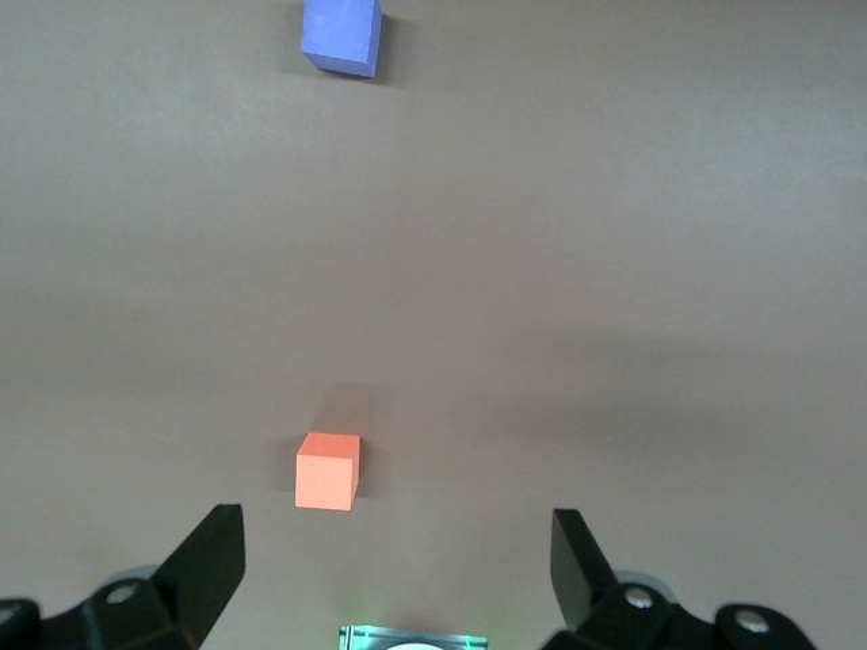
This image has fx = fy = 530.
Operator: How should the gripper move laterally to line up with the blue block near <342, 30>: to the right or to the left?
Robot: left
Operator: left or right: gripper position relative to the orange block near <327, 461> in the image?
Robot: right
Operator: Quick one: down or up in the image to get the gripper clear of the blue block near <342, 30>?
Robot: down
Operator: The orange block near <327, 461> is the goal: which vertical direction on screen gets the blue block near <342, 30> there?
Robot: down
